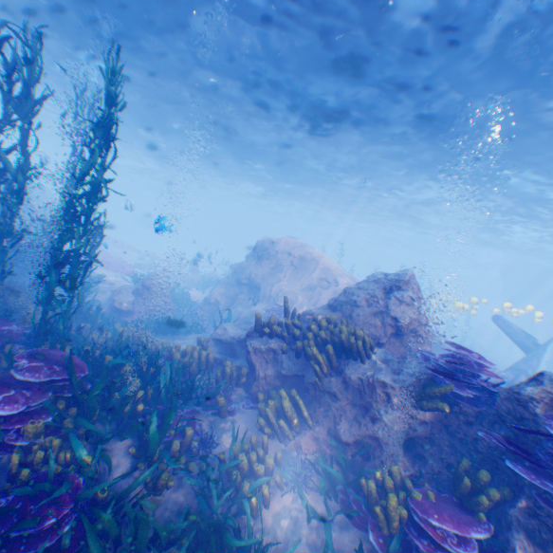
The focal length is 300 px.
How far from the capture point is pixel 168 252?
60.1m

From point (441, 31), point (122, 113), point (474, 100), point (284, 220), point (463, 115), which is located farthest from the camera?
point (284, 220)

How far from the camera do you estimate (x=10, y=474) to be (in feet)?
12.9

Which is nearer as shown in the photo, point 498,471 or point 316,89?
point 498,471

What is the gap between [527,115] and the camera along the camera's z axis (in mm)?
12794

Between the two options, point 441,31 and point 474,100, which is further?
point 474,100

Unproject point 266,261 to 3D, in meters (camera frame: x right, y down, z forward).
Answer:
(-0.62, -0.88, 17.44)

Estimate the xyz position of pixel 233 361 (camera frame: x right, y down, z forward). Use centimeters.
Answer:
(-114, 226, 806)

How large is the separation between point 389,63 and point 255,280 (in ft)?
38.1

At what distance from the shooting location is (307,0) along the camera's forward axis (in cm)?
1005

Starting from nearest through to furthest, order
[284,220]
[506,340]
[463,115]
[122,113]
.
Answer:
1. [463,115]
2. [122,113]
3. [506,340]
4. [284,220]

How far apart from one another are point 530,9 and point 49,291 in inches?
565

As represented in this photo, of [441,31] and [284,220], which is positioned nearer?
[441,31]

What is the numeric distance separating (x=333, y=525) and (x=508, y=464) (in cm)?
260

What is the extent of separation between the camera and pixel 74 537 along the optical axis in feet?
12.7

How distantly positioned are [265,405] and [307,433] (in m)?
1.00

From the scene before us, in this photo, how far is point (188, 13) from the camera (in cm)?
1204

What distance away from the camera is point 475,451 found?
491 cm

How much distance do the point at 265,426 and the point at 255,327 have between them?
235 cm

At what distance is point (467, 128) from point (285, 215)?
4247cm

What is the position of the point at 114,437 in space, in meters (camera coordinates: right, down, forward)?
(-2.83, 2.80, 5.27)

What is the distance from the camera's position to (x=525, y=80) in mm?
11017

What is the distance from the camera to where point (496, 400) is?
4864 millimetres
